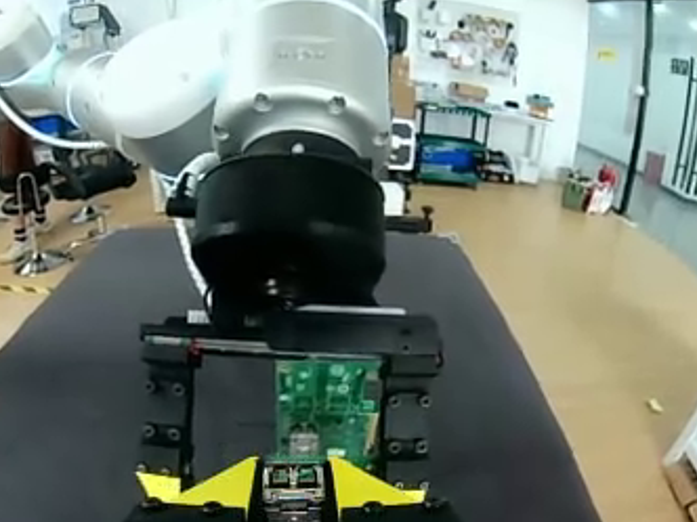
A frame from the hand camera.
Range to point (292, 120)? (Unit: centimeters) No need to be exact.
Approximately 20 centimeters
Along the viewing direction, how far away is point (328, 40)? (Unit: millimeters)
Approximately 207 millimeters
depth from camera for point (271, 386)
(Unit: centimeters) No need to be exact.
Approximately 45 centimeters
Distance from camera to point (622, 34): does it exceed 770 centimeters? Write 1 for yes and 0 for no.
0
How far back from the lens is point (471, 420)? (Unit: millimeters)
Approximately 418 millimeters
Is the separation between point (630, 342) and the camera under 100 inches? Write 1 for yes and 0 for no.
1
